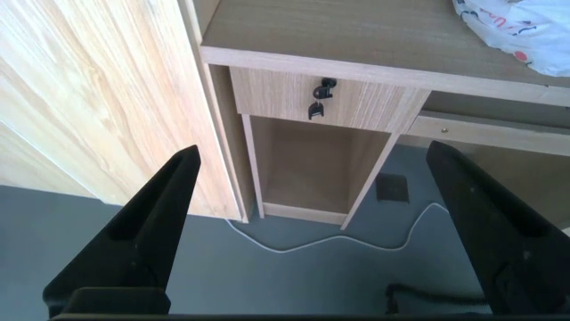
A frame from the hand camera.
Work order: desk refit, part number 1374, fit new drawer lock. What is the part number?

The part number is 1374.

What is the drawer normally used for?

It is used for storing small items.

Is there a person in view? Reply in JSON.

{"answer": "no"}

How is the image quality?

Slightly soft and hazy

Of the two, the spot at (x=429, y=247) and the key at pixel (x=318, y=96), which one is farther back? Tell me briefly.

Looks like the spot at (x=429, y=247).

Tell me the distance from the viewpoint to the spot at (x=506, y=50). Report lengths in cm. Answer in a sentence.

The depth is 37.2 cm.

